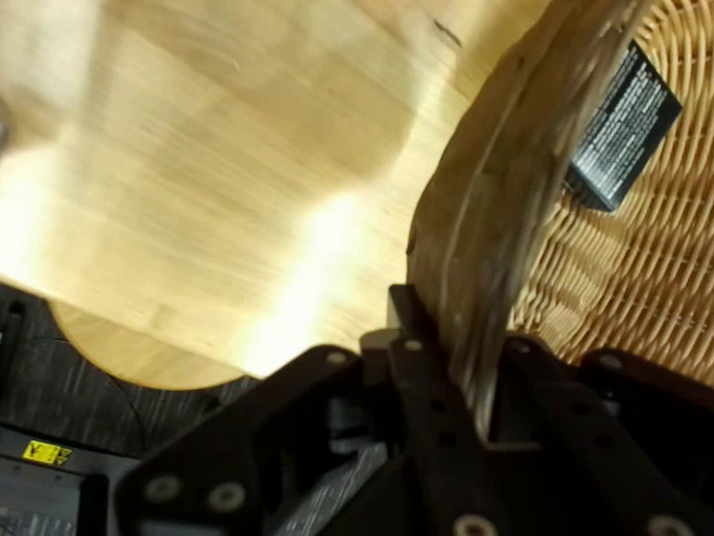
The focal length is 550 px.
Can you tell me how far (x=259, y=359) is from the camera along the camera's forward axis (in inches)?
15.10

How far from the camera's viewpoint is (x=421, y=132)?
1.180ft

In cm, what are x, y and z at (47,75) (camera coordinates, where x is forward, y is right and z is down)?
(27.9, -16.1, -10.0)

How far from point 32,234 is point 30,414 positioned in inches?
50.02

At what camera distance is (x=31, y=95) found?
280 mm

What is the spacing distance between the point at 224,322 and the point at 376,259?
0.370ft

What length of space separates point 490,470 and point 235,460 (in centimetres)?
4.1

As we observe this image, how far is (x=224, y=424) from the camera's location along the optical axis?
98 mm

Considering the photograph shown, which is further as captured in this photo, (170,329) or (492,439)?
(170,329)

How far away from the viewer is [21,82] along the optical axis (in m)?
0.276

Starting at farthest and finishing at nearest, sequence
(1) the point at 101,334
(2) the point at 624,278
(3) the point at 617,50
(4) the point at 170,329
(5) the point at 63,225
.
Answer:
1. (1) the point at 101,334
2. (4) the point at 170,329
3. (5) the point at 63,225
4. (2) the point at 624,278
5. (3) the point at 617,50

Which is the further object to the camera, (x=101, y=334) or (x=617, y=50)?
(x=101, y=334)

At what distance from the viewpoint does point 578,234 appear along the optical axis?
26.1 centimetres

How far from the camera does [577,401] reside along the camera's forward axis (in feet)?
0.331

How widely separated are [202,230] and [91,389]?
4.035 ft

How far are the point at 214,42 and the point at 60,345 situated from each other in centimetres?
123.5

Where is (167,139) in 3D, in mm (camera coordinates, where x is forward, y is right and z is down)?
(310, -108, -73)

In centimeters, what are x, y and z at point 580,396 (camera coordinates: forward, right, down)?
(10.3, 4.2, 2.4)

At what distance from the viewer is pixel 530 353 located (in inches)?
5.02

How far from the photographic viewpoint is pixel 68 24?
0.897 ft

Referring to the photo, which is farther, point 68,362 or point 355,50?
point 68,362

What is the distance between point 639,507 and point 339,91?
0.296m

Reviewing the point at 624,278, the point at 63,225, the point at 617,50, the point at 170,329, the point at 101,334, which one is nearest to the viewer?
the point at 617,50
